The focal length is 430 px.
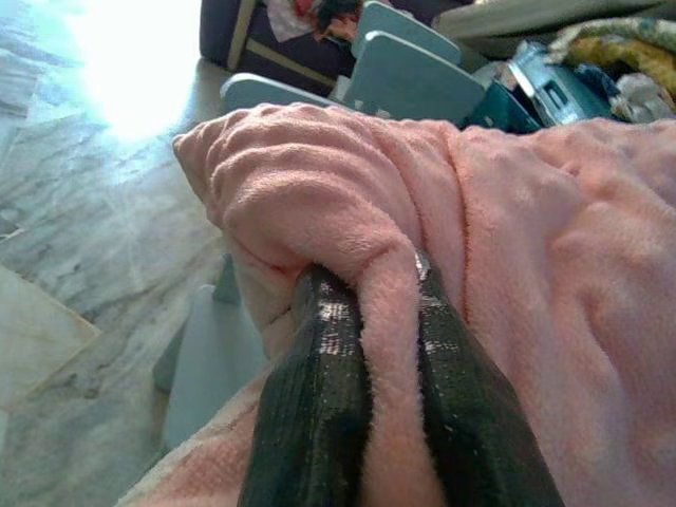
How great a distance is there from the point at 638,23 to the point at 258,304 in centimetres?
131.3

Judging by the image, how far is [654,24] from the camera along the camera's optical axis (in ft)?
3.301

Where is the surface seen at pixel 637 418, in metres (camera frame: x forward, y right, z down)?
(0.091, 0.064, 0.036)

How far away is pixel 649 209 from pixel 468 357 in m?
0.094

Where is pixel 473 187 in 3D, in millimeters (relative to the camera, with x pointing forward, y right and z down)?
(119, 37, -17)

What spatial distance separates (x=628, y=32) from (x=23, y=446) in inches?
60.67

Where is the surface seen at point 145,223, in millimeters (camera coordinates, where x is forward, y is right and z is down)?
(1116, -514, -69)

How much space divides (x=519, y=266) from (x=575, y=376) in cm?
2.7

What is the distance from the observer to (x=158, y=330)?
927 millimetres

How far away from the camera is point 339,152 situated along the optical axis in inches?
4.06

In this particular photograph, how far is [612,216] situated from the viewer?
4.78 inches

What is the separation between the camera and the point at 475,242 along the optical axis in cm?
10.6

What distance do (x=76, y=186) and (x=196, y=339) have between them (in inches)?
29.11

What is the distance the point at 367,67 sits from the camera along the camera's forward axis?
108.1 cm

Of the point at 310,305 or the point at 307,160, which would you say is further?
the point at 307,160

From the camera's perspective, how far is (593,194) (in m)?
0.133

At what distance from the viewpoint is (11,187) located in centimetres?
101.5

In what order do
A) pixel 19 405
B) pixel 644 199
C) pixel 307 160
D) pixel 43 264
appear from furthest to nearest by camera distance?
pixel 43 264, pixel 19 405, pixel 644 199, pixel 307 160

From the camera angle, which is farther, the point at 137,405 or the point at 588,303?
the point at 137,405

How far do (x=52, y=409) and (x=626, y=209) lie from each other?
2.972 ft

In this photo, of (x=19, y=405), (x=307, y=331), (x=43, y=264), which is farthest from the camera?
(x=43, y=264)

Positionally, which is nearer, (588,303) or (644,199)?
(588,303)

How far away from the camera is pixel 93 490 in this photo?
688mm
